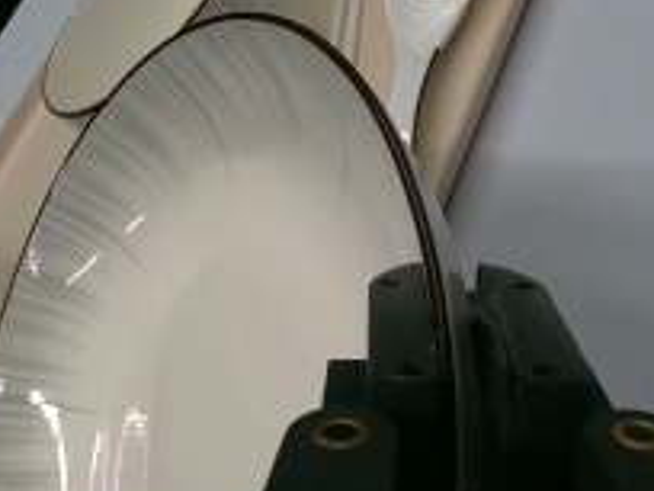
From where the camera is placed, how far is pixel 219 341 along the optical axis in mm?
185

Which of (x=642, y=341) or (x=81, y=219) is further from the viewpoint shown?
(x=81, y=219)

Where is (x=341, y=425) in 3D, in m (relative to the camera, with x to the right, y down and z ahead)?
(0.002, 0.019, 0.073)

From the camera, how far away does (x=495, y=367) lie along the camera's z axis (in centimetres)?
8.4

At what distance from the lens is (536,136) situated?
8.69 inches

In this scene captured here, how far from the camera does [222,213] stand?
189 millimetres

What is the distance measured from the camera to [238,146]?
0.181 m

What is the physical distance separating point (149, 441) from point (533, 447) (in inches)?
5.71

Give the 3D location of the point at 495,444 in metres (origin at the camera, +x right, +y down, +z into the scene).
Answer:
(0.020, 0.023, 0.079)

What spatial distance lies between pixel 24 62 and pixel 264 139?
46.5cm

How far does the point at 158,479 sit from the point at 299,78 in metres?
0.114

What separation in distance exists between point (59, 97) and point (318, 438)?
27.0 centimetres

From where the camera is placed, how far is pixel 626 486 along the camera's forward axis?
0.059 m

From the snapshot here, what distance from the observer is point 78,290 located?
0.703ft

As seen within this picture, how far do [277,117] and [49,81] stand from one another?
18.3cm

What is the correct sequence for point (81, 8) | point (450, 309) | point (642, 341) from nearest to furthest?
point (450, 309), point (642, 341), point (81, 8)

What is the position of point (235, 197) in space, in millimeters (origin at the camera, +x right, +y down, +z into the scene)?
(-23, -12, 185)

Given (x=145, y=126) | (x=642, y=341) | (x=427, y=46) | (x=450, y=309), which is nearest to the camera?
(x=450, y=309)

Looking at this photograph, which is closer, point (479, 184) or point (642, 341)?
point (642, 341)

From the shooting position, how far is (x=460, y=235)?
220 mm

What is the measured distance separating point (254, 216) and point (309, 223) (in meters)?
0.020

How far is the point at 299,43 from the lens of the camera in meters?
0.146

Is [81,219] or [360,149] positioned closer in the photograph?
[360,149]
